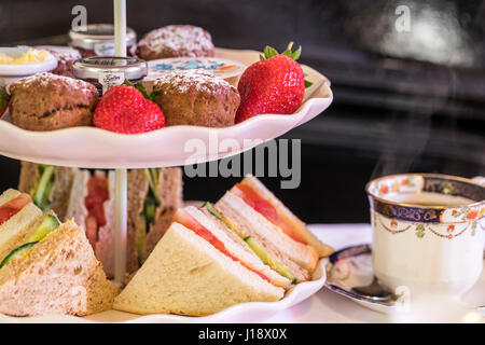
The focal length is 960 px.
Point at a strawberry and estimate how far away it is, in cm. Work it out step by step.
Location: (272, 84)
Opposite edges: (236, 121), (301, 47)
Size in the image = √((301 - 236)² + (121 - 47)²) = 98 px
Real size ≈ 5.8 cm
Depth = focal length × real size / size in the image = 960 × 5.8 / 98 = 56.8 cm
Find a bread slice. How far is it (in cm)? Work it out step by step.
Location: (191, 279)
Opposite edges: (133, 279), (283, 290)
Size in the image = √((283 - 133)² + (290 - 279)²) = 150 px
Real size ≈ 8.7 cm
Depth = focal length × real size / size in the image = 960 × 8.7 / 150 = 55.7 cm
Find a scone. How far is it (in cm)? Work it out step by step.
Location: (52, 102)
Opposite edges: (9, 102), (97, 100)
Size in the image = √((97 - 9)² + (102 - 100)²) = 88 px
Real size ≈ 4.7 cm
Depth = focal length × real size / size in the image = 960 × 4.7 / 88 = 51.3 cm
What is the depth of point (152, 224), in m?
0.684
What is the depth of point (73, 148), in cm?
48.7
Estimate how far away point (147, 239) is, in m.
0.676
